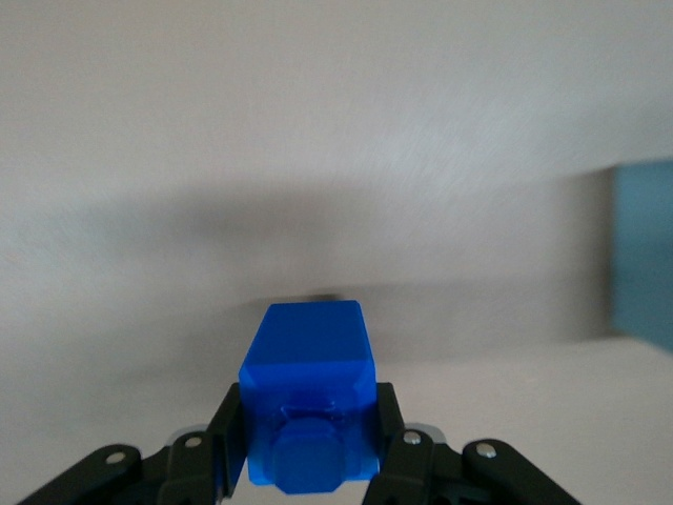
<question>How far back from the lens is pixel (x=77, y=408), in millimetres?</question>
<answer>It's 233 mm away.</answer>
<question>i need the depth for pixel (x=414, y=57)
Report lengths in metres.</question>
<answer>About 0.204 m from the camera.</answer>
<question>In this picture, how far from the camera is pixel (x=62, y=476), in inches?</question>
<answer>Approximately 3.7 in.</answer>
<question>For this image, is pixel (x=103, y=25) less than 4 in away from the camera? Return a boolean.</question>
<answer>false</answer>
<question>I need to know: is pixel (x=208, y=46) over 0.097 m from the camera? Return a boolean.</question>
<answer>true</answer>
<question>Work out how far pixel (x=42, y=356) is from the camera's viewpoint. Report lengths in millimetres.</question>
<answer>228 mm.</answer>
